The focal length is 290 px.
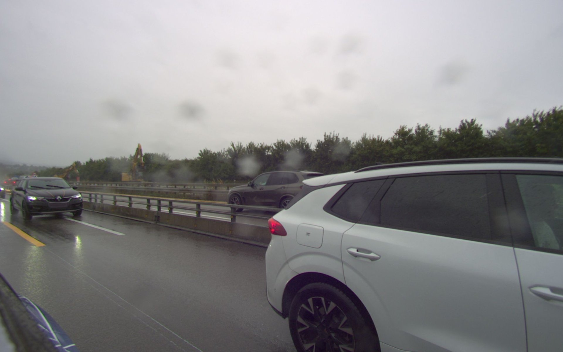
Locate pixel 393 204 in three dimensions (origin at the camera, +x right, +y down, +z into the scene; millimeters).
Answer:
(876, 212, 2191)

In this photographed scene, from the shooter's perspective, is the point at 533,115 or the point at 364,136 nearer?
the point at 533,115

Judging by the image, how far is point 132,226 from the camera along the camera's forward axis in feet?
34.1

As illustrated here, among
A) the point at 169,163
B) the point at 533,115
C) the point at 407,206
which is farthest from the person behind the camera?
the point at 169,163

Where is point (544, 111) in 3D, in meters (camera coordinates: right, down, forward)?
(26.43, -6.09, 28.95)

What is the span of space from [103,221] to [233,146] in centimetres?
4907

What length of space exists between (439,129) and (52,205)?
3888cm

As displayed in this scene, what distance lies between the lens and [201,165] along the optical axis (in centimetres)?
6317

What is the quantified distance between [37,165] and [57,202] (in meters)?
62.5

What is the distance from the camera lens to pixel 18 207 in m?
11.3

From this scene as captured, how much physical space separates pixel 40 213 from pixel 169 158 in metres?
69.2

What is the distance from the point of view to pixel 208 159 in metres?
63.9

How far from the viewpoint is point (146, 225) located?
32.1ft

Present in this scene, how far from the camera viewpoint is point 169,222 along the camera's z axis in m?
9.06

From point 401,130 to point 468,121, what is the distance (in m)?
7.26

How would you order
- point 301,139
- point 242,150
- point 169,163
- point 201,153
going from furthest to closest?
point 169,163 > point 201,153 > point 242,150 > point 301,139

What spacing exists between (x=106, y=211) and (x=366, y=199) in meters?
13.0

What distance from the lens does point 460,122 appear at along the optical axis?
33.3 m

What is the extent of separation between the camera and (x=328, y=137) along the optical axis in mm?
45355

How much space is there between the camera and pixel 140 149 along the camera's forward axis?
5663cm

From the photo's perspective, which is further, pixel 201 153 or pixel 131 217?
pixel 201 153

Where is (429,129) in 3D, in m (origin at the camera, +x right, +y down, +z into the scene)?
(18.67, -5.44, 35.79)

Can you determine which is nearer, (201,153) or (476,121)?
(476,121)
